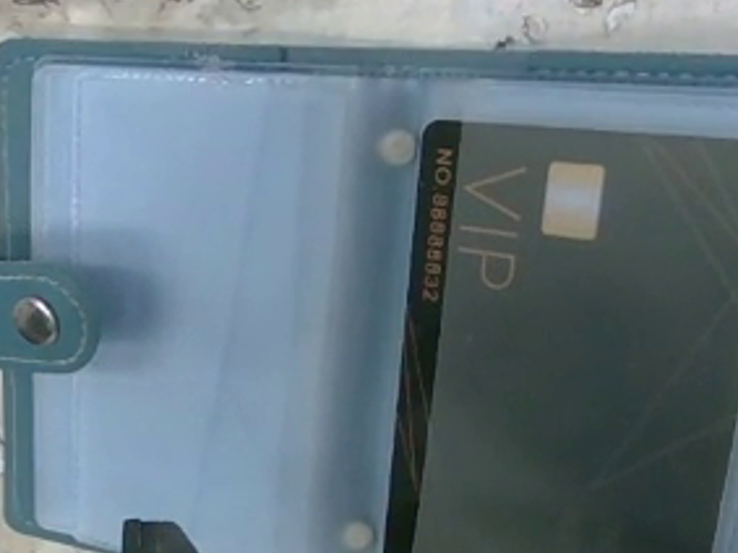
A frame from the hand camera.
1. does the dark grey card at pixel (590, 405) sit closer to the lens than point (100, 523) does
Yep
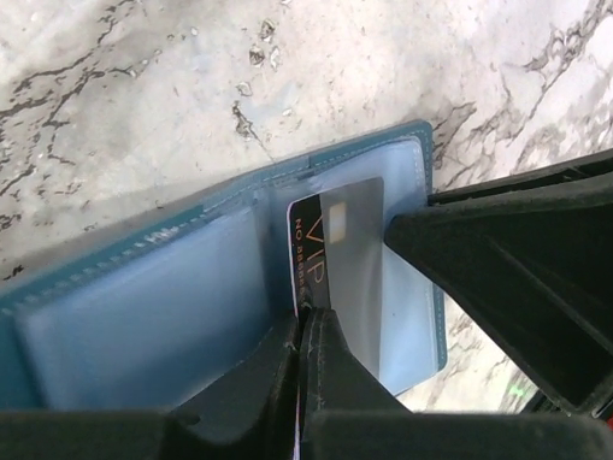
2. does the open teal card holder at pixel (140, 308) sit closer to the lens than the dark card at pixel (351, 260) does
Yep
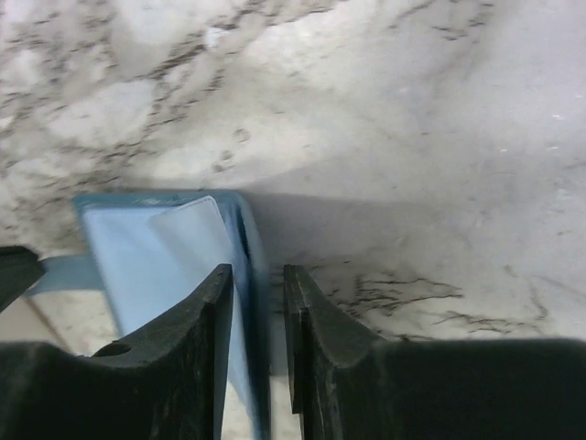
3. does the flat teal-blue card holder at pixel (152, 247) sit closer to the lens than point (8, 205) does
Yep
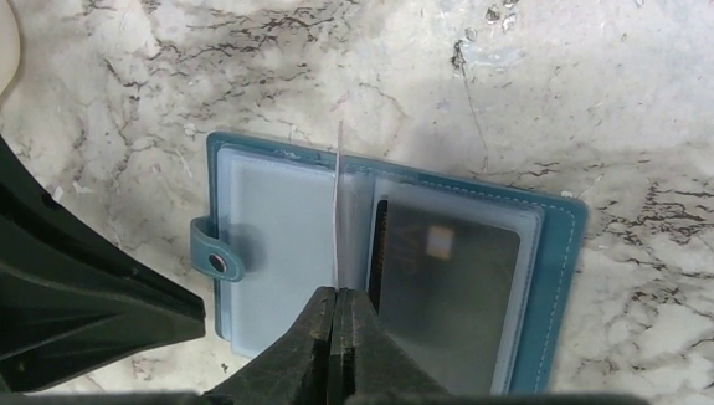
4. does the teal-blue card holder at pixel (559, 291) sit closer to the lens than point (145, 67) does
Yep
